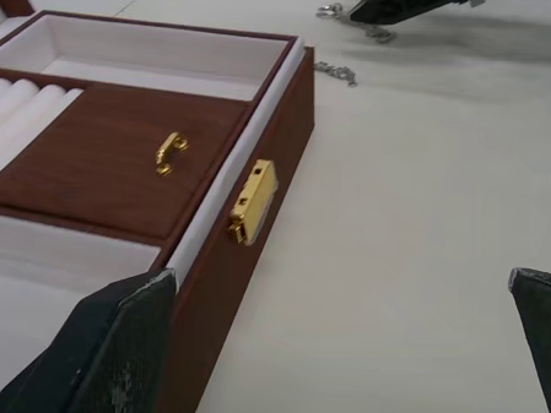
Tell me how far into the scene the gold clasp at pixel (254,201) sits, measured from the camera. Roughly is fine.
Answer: Maybe 7 in.
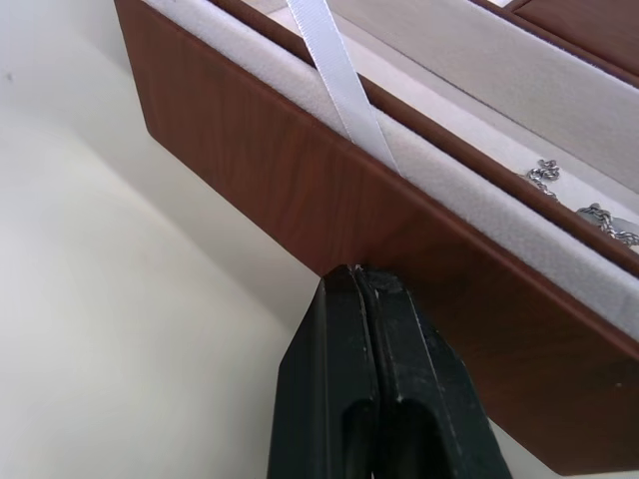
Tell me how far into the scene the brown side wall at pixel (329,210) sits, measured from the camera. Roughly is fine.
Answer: Maybe 4 in.
